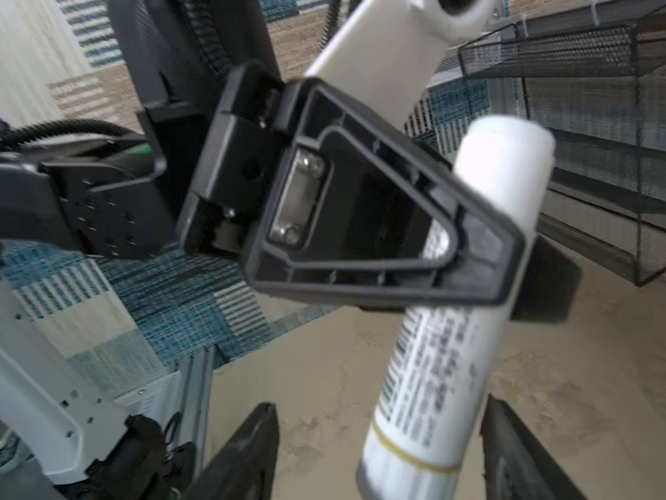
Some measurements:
The side of the gripper that the white glue stick at <451, 337> is on is the right.
